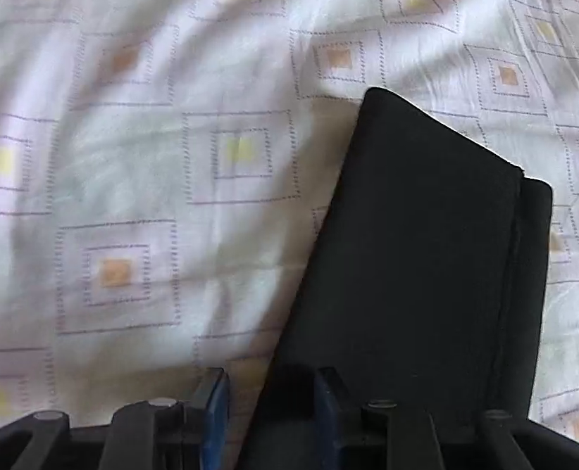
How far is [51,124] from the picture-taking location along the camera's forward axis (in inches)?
6.24

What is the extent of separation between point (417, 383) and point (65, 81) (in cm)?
15.0

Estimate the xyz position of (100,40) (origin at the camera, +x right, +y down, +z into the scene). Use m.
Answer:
(-0.068, -0.071, 0.173)

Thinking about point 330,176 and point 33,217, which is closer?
point 33,217

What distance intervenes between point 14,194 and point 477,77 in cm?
18.4

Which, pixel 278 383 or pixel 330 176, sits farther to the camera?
pixel 330 176

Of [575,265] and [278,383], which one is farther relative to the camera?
[575,265]

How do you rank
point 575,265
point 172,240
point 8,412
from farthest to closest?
point 575,265
point 172,240
point 8,412

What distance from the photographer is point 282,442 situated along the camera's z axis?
13.3 centimetres

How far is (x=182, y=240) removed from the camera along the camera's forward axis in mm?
157

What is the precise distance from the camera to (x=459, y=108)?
0.201 m

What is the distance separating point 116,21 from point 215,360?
127 mm

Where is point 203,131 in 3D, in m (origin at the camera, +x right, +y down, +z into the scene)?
(-0.028, -0.034, 0.170)

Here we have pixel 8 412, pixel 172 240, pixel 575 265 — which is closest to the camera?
pixel 8 412

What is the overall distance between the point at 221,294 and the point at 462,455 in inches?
3.50

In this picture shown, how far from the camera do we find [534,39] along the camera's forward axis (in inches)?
8.93

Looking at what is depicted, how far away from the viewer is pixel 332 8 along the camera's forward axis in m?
0.202

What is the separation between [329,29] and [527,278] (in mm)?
123

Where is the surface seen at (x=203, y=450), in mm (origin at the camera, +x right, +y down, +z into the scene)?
(-17, 42, 95)

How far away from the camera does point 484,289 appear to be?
0.578 ft

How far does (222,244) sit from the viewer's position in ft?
0.522

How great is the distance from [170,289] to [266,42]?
0.325 ft

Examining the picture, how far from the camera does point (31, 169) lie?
0.152 m
